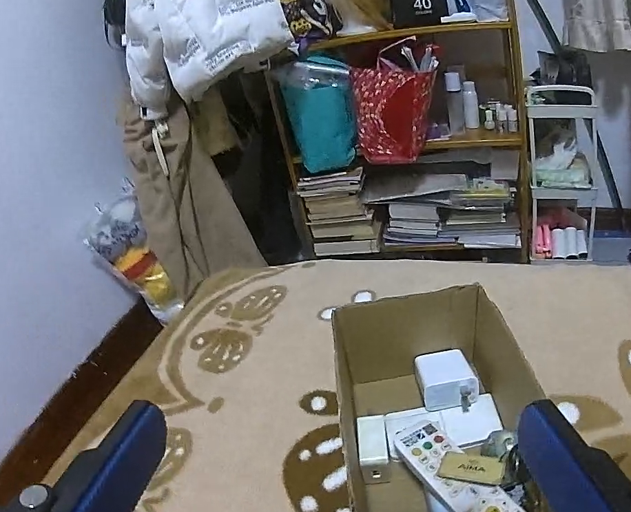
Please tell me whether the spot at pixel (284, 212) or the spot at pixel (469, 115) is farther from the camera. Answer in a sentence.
That would be the spot at pixel (284, 212).
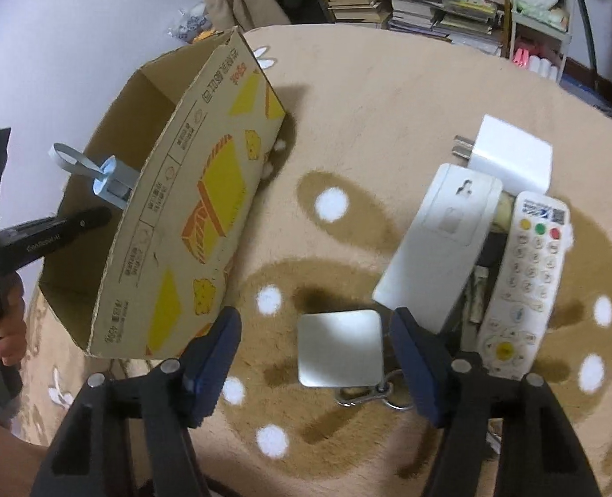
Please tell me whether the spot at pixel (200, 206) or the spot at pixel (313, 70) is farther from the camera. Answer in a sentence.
That would be the spot at pixel (313, 70).
